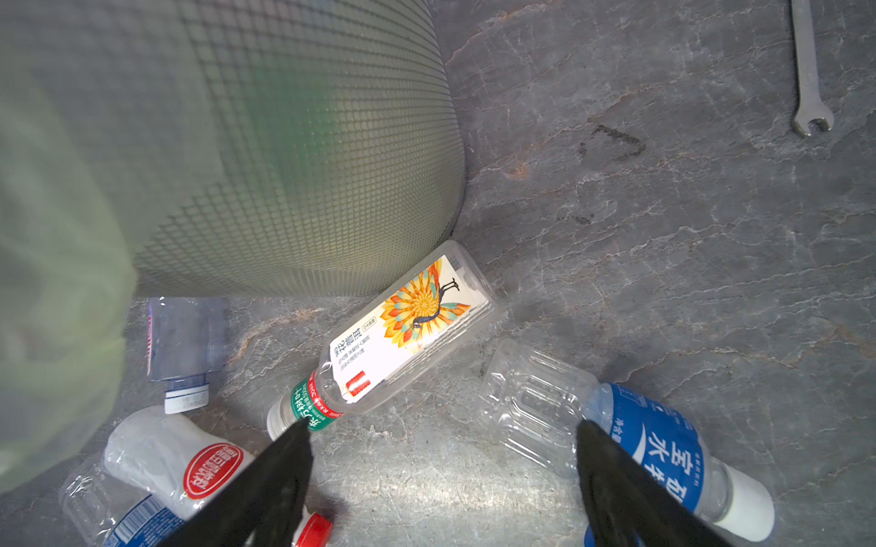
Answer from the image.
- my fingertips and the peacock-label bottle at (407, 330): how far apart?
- ~11.5 cm
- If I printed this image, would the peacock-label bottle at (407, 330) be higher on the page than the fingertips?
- yes
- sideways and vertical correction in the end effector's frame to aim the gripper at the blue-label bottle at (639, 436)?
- 11.1 cm to the right, 6.9 cm down
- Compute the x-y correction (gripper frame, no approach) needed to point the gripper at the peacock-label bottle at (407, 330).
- 2.2 cm to the left, 4.3 cm down
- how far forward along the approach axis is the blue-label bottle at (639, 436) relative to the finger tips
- ~4.9 cm
